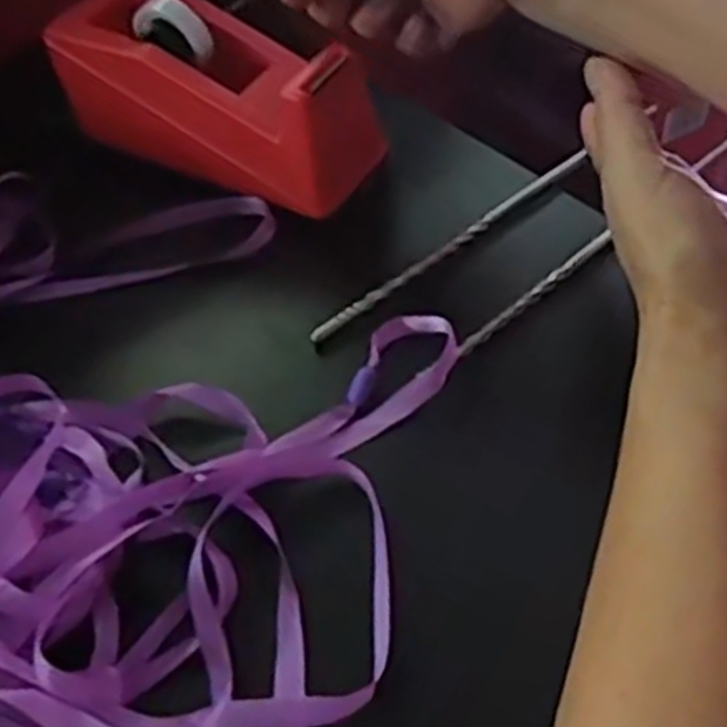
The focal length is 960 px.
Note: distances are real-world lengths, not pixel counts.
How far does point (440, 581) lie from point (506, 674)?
3.9 centimetres

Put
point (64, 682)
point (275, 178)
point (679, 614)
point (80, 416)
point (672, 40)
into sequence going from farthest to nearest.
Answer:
point (275, 178) → point (80, 416) → point (672, 40) → point (64, 682) → point (679, 614)

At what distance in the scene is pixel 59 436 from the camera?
380 millimetres

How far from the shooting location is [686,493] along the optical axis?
27.6cm

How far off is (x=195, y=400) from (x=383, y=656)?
133mm

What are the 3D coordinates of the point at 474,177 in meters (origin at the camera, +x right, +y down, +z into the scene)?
(0.057, -0.095, 0.491)

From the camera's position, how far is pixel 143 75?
45.7 cm

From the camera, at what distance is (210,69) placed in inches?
18.15

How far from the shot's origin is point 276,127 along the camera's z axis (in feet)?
1.429

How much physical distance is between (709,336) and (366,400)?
0.142 m

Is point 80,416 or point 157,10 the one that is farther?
point 157,10

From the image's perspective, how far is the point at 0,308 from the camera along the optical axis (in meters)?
0.450

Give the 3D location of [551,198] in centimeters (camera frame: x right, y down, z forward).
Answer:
(9.0, -7.9, 45.5)

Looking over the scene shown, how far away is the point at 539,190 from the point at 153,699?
10.99 inches

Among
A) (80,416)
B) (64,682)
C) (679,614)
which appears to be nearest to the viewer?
(679,614)

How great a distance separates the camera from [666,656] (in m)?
0.245

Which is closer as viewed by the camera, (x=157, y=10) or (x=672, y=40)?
(x=672, y=40)

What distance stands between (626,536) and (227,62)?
0.305 meters

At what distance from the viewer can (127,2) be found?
484 millimetres

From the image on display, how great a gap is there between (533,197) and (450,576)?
200 mm

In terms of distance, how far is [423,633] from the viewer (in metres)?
0.323

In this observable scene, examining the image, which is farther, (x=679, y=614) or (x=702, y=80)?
(x=702, y=80)

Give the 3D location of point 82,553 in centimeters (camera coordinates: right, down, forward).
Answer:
(-9.2, 6.3, 33.0)
